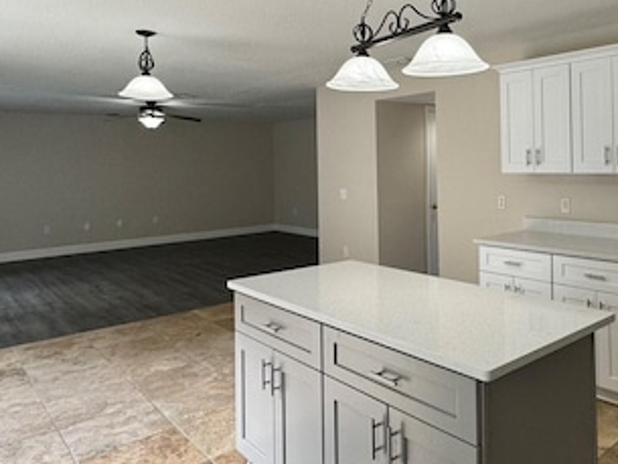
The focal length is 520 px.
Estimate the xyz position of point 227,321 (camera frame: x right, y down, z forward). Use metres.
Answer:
(-0.69, 0.82, 5.66)

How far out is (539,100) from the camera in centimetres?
344

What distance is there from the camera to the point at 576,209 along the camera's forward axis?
3683 mm

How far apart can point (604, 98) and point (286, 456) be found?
274cm

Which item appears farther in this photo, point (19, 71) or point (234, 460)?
point (19, 71)

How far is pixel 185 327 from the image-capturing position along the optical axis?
569 cm

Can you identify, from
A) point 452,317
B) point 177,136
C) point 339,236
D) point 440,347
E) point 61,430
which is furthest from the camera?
point 177,136

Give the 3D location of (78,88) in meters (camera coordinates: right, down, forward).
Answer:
(-2.68, -1.82, 7.13)

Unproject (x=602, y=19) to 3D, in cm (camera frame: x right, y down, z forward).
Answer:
(204, -148, 314)

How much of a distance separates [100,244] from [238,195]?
2.61 metres

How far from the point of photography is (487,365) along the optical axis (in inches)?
57.7

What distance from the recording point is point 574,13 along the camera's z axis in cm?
305

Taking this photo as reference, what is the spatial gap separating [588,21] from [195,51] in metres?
3.29

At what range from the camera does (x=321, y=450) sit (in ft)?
7.53

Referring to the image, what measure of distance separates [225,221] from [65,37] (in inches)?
304

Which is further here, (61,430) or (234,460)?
(61,430)

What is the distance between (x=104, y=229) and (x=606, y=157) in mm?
9700

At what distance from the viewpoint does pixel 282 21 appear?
3.64m

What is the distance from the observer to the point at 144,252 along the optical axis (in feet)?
34.6

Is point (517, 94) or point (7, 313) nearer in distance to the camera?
point (517, 94)

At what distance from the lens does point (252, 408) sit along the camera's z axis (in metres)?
2.86

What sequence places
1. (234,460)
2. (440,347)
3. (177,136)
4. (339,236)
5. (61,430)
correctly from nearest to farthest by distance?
(440,347) < (234,460) < (61,430) < (339,236) < (177,136)

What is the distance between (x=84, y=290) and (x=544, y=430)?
698 centimetres
